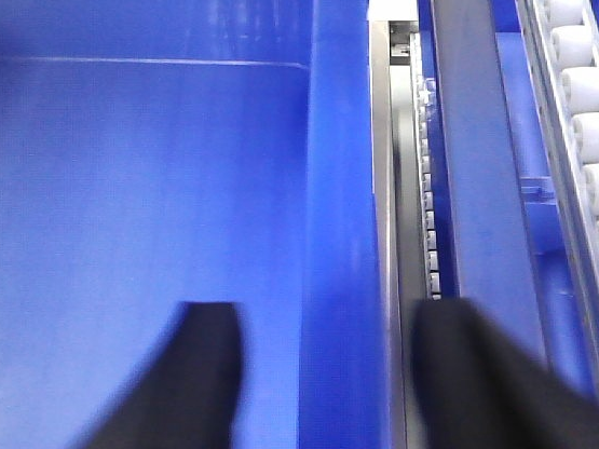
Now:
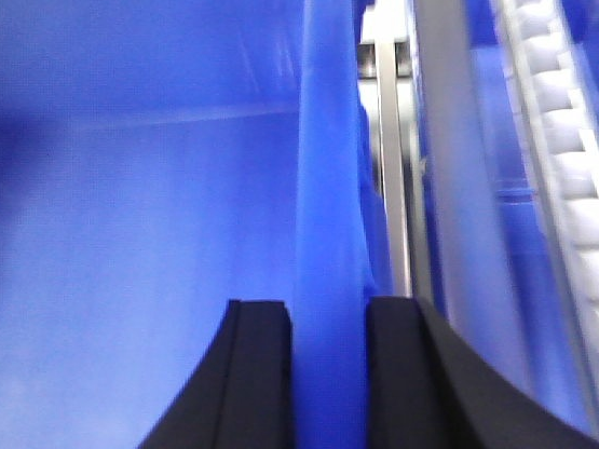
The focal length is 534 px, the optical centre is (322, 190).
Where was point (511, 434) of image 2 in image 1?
on the gripper
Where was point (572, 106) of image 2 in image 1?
out of view
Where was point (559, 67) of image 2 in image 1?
[593, 63]
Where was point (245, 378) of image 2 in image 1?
on the gripper
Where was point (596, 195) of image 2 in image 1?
out of view
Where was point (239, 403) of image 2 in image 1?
on the gripper
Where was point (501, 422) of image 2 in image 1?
on the gripper
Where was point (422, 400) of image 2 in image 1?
on the gripper
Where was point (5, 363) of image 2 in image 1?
out of view
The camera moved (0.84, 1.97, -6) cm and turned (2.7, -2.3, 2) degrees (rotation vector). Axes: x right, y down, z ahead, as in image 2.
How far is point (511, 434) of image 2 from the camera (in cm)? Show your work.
Same point in image 1: it moves with the camera, so can't triangulate
Estimated depth: about 6.7 cm
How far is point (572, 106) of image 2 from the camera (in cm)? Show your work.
Same point in image 1: out of view, so can't triangulate
Estimated depth: about 38.3 cm
